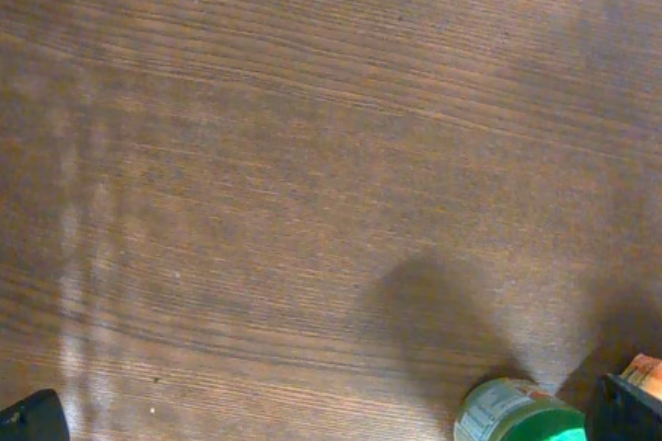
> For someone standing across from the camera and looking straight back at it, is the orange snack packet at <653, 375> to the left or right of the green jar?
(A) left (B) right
A
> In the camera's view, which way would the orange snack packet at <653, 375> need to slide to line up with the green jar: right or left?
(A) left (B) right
A
